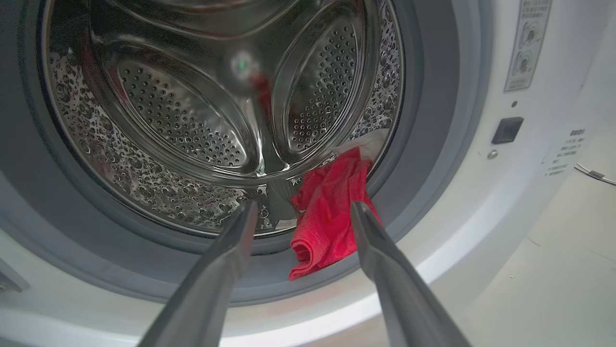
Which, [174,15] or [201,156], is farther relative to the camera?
[201,156]

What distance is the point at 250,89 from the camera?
427 mm

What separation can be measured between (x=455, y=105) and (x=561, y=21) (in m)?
0.071

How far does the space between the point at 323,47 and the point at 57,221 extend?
42.4 centimetres

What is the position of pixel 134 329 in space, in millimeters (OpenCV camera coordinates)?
(-149, 124, 194)

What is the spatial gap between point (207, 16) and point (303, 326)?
1.420 feet

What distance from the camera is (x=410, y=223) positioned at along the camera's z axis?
20.5 cm

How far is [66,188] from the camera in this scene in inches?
6.09

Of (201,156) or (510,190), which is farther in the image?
(201,156)

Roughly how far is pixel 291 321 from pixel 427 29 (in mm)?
272

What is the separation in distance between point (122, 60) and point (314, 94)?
1.082 ft

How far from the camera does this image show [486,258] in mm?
254

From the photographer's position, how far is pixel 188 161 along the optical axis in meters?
0.489

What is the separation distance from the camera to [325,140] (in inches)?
20.89

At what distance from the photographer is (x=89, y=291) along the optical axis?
162 millimetres

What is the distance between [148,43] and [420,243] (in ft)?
1.570

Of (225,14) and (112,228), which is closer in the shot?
(112,228)

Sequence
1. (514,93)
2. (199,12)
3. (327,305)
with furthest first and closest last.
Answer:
(199,12) → (327,305) → (514,93)

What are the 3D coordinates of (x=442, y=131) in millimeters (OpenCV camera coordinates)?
(89, -36, 156)

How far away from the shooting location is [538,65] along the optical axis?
0.135 metres

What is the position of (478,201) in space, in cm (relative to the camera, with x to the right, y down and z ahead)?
(14.5, 1.4, 19.8)

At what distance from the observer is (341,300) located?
24.5cm

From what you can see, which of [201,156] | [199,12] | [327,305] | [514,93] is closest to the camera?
[514,93]
